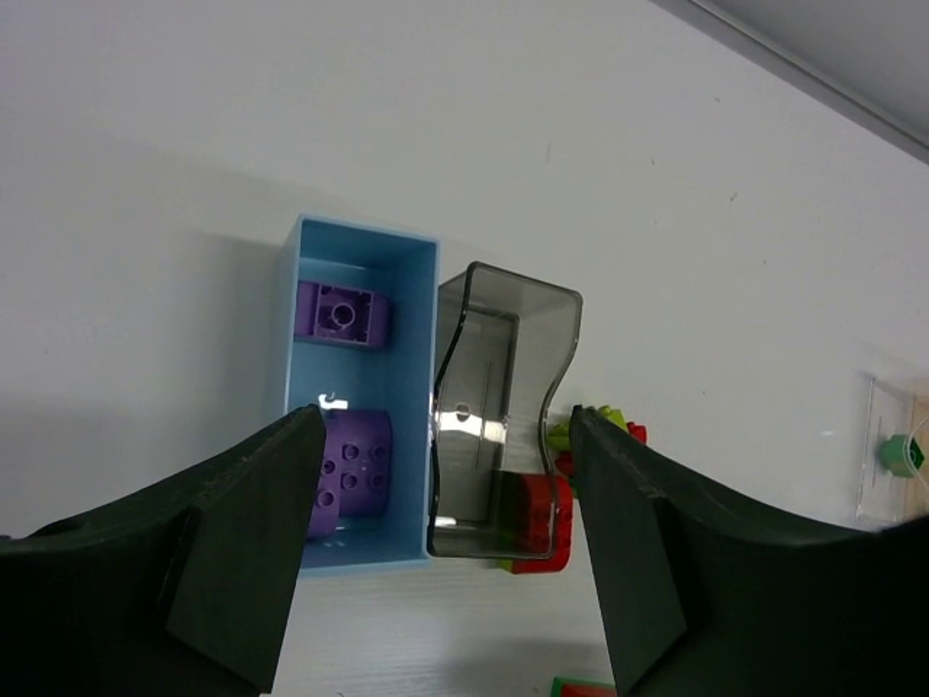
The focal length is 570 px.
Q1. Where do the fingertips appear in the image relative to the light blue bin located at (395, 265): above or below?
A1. below

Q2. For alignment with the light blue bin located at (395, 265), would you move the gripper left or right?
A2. left

